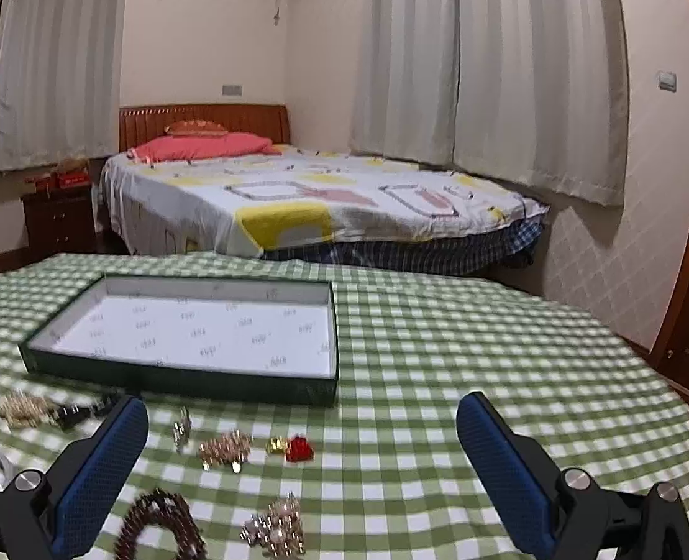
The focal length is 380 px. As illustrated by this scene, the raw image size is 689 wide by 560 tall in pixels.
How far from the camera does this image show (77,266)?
1.888 feet

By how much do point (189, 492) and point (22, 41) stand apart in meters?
2.732

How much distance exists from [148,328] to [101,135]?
7.602ft

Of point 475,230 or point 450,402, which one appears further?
point 475,230

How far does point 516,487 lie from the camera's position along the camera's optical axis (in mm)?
74

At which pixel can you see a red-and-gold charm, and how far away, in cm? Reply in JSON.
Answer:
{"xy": [293, 447], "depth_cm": 26.3}

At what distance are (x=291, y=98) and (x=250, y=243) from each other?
2.635m

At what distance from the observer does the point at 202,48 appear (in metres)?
2.357

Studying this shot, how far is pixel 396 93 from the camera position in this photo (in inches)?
78.34

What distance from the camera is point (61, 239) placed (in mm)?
1823

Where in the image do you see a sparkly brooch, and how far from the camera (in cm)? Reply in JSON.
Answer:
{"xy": [278, 531], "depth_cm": 19.0}

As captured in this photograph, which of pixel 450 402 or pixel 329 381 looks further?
pixel 450 402

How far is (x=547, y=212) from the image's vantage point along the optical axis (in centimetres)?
153.8

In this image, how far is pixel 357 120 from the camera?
2289mm

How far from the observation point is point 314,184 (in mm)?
1130

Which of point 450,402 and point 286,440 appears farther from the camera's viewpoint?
point 450,402

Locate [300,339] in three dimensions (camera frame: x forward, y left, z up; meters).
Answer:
(0.422, 0.049, -0.067)

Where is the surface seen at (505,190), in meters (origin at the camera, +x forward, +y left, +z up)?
(1.597, -0.739, 0.406)

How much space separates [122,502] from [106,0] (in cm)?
284.0

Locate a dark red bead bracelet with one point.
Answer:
[158, 546]
